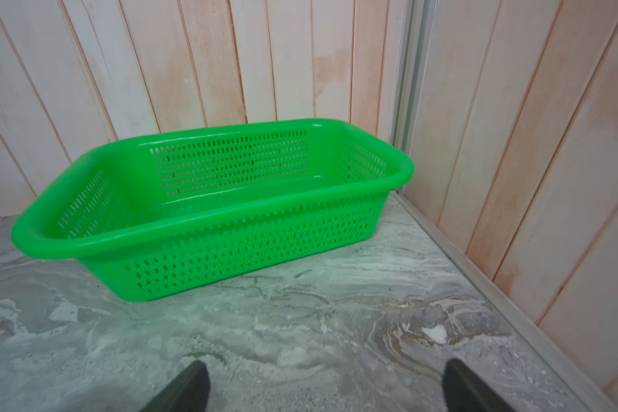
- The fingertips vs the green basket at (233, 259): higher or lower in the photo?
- Lower
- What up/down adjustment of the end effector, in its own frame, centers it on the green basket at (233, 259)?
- Down by 5.7 cm
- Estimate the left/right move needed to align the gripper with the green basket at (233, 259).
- Left by 8.9 cm
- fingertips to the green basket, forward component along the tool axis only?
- Around 15.7 cm
